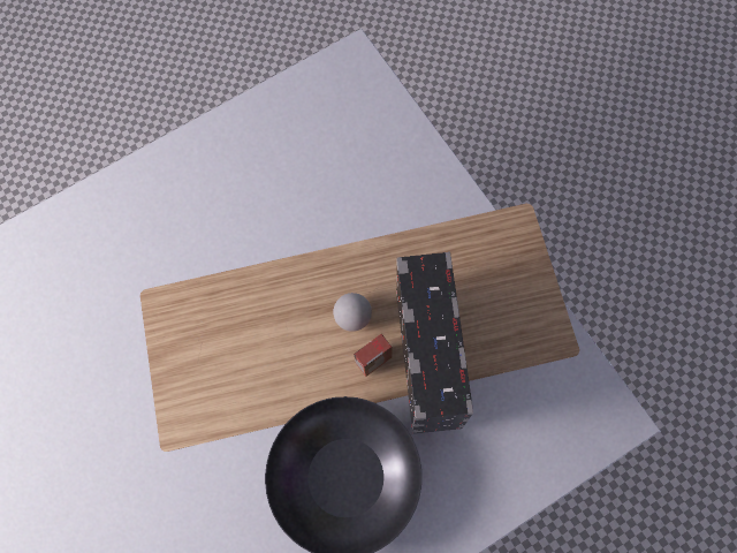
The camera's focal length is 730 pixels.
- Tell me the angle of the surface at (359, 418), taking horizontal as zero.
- approximately 36°
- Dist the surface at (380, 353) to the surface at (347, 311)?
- approximately 0.081 m
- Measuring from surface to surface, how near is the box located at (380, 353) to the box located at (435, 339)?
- approximately 0.017 m
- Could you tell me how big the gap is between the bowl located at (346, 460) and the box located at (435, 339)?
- approximately 0.007 m
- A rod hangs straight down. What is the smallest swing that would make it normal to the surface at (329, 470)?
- approximately 0°
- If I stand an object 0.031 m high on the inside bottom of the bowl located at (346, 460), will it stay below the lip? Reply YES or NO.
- YES
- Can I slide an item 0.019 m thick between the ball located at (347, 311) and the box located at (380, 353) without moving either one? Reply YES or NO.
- YES
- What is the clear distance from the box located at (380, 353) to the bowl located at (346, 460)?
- approximately 0.040 m
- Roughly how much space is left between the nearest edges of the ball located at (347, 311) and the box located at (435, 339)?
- approximately 0.040 m
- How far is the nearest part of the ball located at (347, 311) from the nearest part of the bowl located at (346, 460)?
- approximately 0.103 m
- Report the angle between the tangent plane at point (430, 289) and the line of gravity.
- approximately 90°
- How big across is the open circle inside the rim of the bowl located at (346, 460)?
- approximately 0.207 m
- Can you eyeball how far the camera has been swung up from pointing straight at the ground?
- approximately 19°
